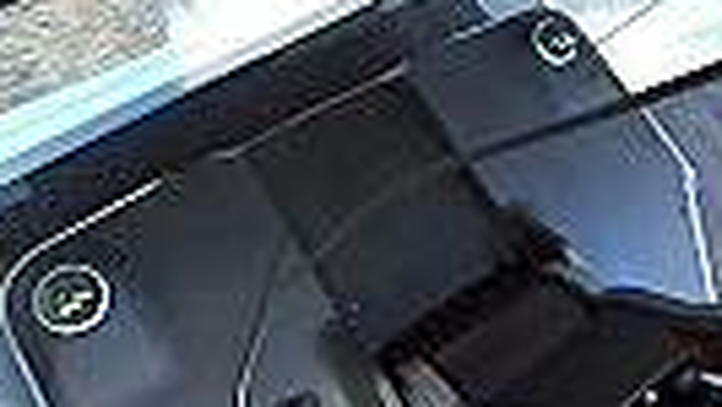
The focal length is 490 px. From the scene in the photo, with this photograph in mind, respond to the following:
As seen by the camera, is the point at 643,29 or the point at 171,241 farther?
the point at 643,29

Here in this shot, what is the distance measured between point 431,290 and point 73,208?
48.3 cm

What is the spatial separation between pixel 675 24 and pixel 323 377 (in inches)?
22.19

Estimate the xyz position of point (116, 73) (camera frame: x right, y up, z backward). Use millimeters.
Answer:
(-303, 161, -615)

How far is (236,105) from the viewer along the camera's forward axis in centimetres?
73.3

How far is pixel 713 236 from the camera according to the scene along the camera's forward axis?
0.901 meters

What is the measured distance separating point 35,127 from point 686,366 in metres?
0.672

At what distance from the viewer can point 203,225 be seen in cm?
43.1

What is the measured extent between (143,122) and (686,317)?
0.670 metres

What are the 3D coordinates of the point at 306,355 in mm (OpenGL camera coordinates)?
(-46, -129, -411)

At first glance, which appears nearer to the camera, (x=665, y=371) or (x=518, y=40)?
(x=665, y=371)

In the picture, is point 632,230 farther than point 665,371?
Yes

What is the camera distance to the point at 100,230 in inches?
16.26

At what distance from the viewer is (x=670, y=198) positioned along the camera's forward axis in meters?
0.530

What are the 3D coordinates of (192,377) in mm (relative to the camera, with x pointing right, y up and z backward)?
(-135, -140, -391)

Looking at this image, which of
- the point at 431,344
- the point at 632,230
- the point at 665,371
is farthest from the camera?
the point at 632,230

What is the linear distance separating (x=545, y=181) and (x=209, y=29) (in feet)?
1.557

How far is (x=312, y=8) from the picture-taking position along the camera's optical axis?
28.37 inches

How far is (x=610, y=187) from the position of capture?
0.519 m

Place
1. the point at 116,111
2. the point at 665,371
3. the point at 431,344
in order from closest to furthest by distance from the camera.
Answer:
1. the point at 665,371
2. the point at 431,344
3. the point at 116,111

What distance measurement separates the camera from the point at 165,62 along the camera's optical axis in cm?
63.9

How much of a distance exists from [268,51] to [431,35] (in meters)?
0.283

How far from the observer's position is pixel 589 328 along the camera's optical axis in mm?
334
